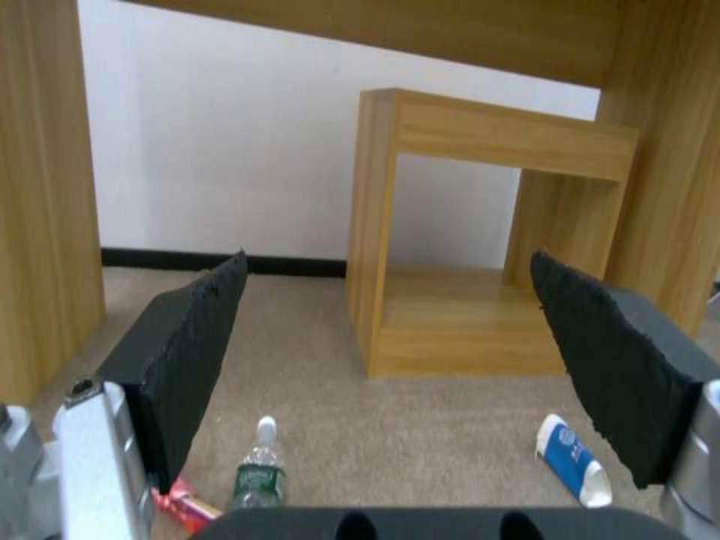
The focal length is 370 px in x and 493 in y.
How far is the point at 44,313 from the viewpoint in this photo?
0.668m

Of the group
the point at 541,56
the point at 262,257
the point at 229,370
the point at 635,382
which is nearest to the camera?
the point at 635,382

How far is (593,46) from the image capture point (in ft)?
3.109

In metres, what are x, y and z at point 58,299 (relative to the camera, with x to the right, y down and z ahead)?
(-0.597, 0.045, 0.706)

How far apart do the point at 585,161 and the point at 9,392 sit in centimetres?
115.8

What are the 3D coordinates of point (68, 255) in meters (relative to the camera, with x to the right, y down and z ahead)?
(-0.606, -0.022, 0.741)

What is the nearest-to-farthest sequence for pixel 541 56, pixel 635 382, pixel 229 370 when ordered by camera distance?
pixel 635 382 → pixel 229 370 → pixel 541 56

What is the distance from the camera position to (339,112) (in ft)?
3.764

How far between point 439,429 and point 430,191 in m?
0.706

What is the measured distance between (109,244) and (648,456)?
4.351 ft

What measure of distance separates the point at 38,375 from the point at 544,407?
1.019 meters

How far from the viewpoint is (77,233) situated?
772 mm

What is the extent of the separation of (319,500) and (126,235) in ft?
3.041

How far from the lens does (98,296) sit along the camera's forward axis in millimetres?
864

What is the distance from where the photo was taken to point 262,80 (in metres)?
1.087

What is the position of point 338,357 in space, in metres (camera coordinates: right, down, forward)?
(-0.053, 0.160, 0.869)

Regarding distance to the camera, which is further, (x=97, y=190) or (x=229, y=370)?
(x=97, y=190)

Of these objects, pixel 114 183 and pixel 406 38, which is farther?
pixel 114 183

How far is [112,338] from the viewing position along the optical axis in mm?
831

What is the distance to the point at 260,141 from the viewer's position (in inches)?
44.22

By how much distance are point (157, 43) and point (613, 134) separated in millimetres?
1196

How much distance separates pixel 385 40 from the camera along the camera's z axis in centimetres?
85.7

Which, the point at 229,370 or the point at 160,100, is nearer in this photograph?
the point at 229,370
